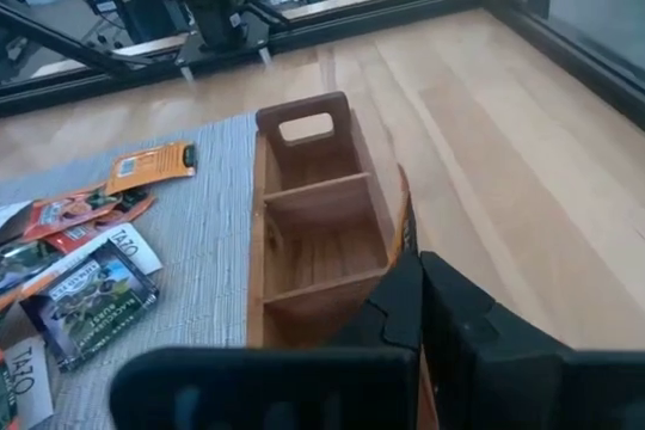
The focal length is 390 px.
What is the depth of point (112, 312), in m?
0.244
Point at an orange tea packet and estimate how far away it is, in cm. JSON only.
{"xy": [166, 161], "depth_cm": 36.0}
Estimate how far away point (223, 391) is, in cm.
3.6
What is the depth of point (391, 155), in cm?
33.3
